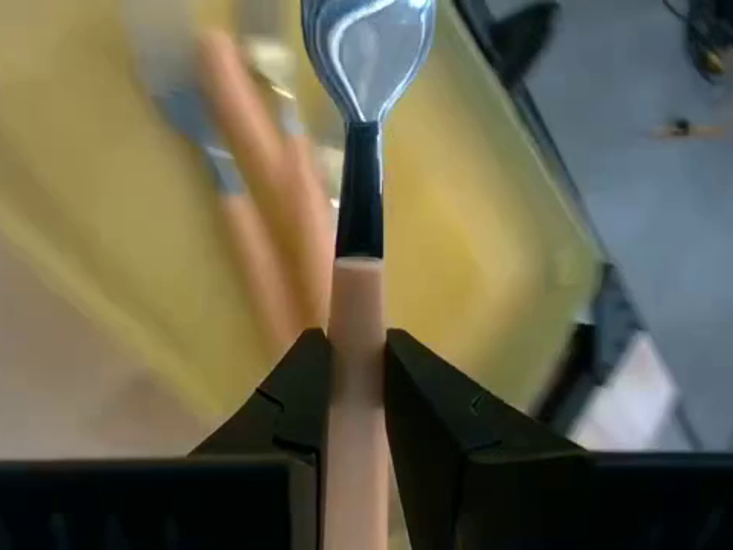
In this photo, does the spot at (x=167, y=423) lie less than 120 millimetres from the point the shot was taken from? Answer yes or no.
No.
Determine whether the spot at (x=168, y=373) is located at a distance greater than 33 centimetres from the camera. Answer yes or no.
No.
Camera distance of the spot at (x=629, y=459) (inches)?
Depth: 1.5 inches.
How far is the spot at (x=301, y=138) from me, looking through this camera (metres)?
Approximately 0.238 metres.
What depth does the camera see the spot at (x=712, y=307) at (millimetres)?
It's roughly 2355 millimetres from the lens.
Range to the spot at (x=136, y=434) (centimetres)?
Roughly 20.6 centimetres from the viewpoint.
